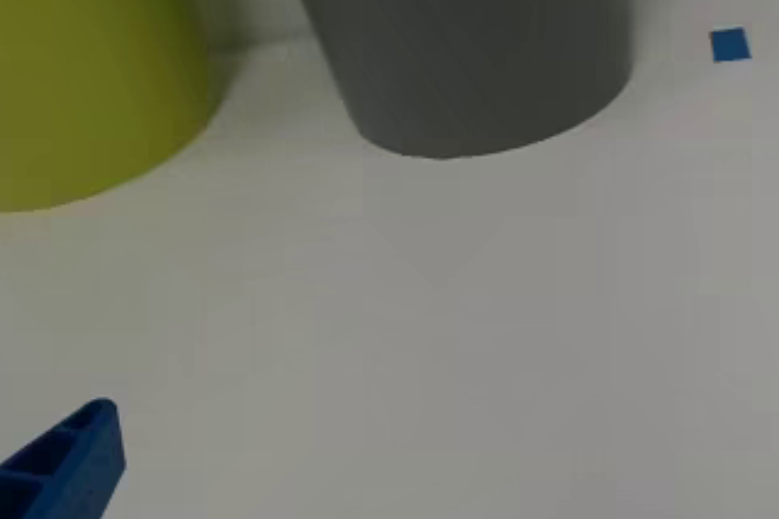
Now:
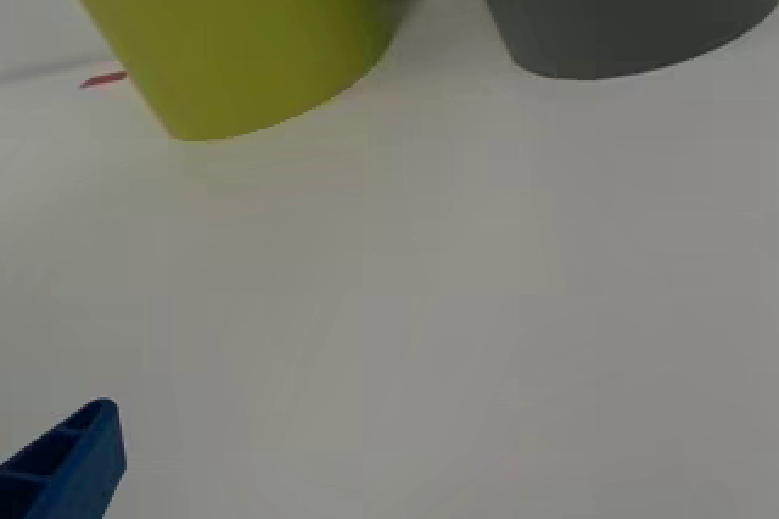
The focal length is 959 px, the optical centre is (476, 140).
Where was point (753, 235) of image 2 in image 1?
[621, 344]
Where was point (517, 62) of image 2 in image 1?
[362, 134]
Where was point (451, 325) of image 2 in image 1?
[306, 450]
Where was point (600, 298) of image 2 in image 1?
[467, 417]
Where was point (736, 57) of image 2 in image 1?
[590, 138]
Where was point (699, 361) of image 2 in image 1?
[577, 495]
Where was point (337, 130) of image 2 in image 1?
[166, 204]
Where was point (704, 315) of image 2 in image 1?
[578, 439]
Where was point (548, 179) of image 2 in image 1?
[403, 272]
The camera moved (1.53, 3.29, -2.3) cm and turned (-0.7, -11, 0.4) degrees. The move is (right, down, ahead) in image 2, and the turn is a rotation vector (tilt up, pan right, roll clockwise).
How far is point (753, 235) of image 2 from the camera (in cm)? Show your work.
Match in image 1: (621, 344)
Lens distortion: small
Corrected for the turn = (621, 344) rotated by (0.7, 11, -0.4) degrees = (818, 340)
Disparity in y = 340 - 235 = 105 px
Pixels from centre = 340 - 140 = 200 px
Depth = (focal length * move down - pixels from centre * move ahead) / disparity = (959 * 3.29 - 200 * (-2.3)) / 105 = (3155.11 - (-460)) / 105 = 3615.11 / 105 = 34.4 cm
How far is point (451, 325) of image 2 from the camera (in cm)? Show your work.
Match in image 1: (306, 450)
Lens distortion: small
Corrected for the turn = (306, 450) rotated by (0.7, 11, -0.4) degrees = (494, 433)
Disparity in y = 433 - 325 = 108 px
Pixels from centre = 433 - 140 = 293 px
Depth = (focal length * move down - pixels from centre * move ahead) / disparity = (959 * 3.29 - 293 * (-2.3)) / 108 = (3155.11 - (-673.9)) / 108 = 3829.01 / 108 = 35.5 cm
